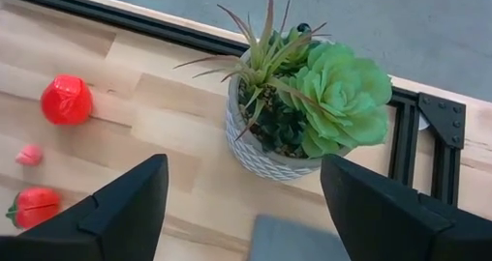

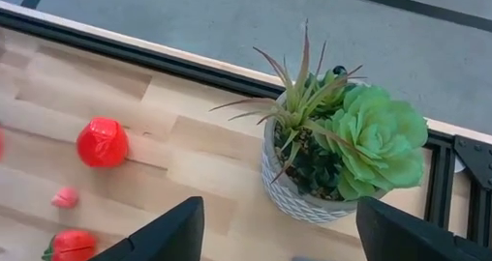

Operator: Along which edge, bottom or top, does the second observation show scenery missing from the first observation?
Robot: top
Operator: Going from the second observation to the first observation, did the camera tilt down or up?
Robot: down
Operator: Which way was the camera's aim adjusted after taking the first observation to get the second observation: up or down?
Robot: up
